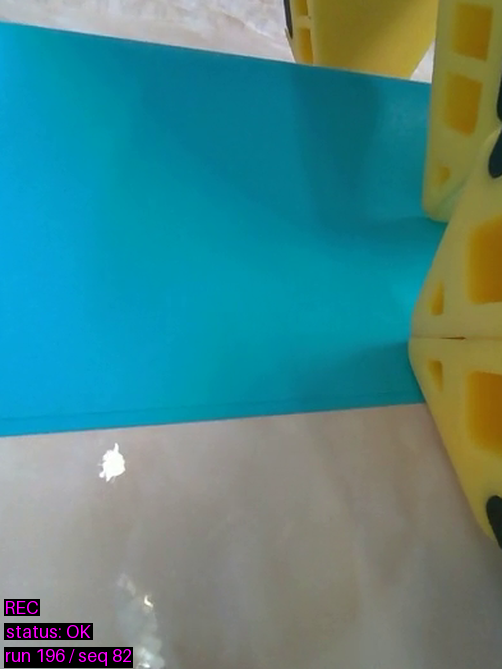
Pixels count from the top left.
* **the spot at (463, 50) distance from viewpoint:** 7.1 centimetres
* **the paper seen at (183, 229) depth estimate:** 9.8 centimetres
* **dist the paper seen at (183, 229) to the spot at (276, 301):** 2.4 centimetres
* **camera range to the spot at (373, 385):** 8.4 centimetres
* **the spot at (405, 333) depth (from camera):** 9.3 centimetres
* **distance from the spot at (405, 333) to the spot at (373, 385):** 1.5 centimetres
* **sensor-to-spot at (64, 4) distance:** 18.8 centimetres
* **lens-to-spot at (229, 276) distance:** 9.2 centimetres
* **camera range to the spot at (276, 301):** 9.1 centimetres
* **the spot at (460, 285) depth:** 7.1 centimetres
